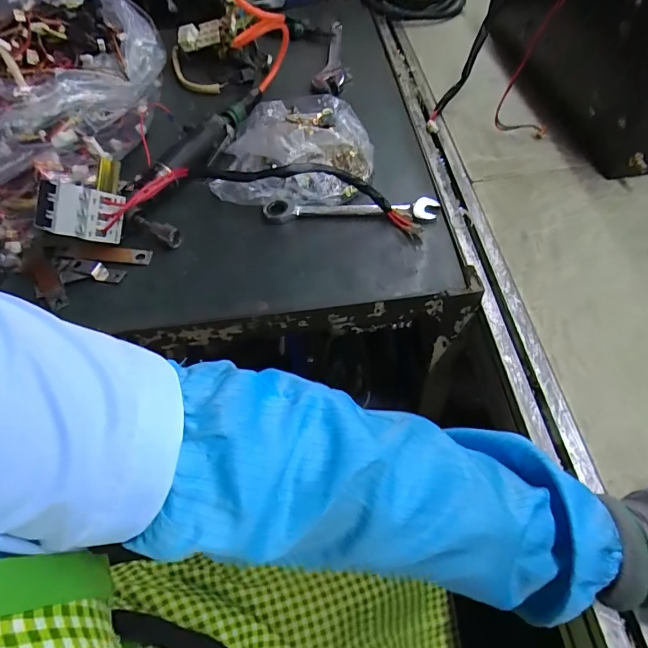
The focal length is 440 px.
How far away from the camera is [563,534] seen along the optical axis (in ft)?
0.82

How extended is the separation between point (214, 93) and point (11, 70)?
10.87 inches

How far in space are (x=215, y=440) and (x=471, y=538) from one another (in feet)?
0.49

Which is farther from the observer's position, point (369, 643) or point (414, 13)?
point (414, 13)

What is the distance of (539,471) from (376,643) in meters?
0.29

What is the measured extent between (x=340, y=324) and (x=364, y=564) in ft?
0.79

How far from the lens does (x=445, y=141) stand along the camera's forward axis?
58.4cm

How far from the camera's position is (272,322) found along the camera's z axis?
43.2 centimetres

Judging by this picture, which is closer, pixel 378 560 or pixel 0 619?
pixel 0 619

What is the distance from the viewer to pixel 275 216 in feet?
1.68

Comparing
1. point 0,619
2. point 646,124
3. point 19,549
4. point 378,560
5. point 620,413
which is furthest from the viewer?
point 646,124

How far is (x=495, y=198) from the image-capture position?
520mm

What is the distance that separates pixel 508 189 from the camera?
525 millimetres

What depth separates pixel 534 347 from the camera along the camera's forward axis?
1.305 ft

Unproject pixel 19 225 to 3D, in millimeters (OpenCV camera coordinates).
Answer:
(-370, -120, 531)

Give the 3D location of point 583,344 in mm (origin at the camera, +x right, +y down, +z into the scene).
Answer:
(235, 19, 396)

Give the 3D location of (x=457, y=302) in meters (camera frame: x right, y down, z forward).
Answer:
(0.132, -0.021, 0.429)

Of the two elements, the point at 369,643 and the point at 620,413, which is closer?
the point at 620,413

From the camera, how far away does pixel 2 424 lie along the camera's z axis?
155 mm

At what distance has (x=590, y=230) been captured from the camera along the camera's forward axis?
467 millimetres

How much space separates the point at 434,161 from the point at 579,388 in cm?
33.6

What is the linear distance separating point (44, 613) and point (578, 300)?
45.7 centimetres

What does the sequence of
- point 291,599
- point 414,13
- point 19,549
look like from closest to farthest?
point 19,549, point 291,599, point 414,13
